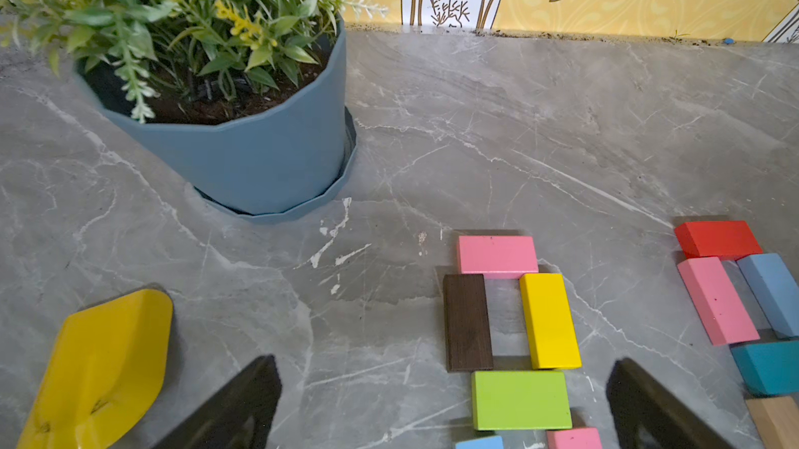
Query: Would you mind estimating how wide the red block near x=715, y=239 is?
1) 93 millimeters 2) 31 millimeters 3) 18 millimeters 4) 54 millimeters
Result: 2
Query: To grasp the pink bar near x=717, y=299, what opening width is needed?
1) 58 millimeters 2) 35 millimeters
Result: 2
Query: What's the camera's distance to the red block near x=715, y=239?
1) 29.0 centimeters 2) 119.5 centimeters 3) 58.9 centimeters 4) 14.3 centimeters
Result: 1
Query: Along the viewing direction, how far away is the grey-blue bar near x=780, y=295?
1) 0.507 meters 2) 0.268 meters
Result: 2
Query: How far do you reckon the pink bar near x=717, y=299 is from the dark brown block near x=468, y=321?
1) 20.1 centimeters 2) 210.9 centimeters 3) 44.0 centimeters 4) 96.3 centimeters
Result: 1
